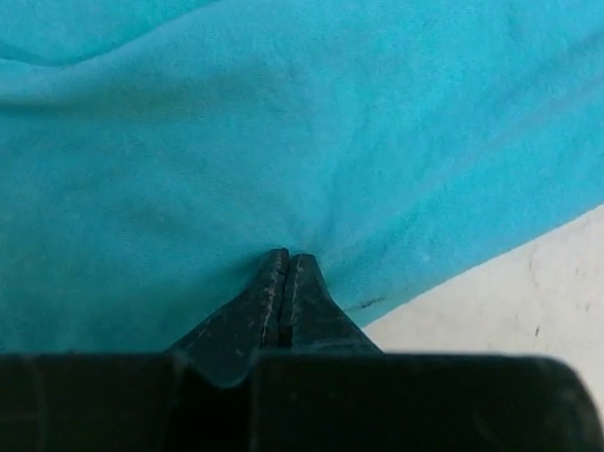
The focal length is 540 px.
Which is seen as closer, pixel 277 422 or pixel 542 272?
pixel 277 422

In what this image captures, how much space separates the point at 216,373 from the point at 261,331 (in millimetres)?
20

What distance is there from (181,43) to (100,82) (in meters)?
0.022

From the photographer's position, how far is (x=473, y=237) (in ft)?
0.510

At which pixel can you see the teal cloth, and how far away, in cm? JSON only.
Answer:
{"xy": [293, 76], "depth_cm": 13.5}

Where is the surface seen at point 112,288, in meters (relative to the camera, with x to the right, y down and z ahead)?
(-0.048, 0.016, 0.138)

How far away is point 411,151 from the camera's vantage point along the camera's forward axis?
0.478 feet

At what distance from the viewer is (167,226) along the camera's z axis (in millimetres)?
138

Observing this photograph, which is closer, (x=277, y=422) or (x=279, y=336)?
(x=277, y=422)

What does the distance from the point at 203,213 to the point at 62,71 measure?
0.157ft

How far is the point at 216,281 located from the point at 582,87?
0.379 ft

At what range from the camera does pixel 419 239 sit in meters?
0.153

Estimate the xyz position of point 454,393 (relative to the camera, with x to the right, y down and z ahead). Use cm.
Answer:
(0.9, 1.0, 3.3)

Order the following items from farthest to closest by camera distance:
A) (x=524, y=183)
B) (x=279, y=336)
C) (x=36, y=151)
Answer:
(x=524, y=183) → (x=36, y=151) → (x=279, y=336)

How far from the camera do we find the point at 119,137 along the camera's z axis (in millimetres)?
136

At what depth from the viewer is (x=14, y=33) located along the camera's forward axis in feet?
0.425

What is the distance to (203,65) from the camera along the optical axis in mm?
131

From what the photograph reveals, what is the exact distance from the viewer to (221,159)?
5.44 inches
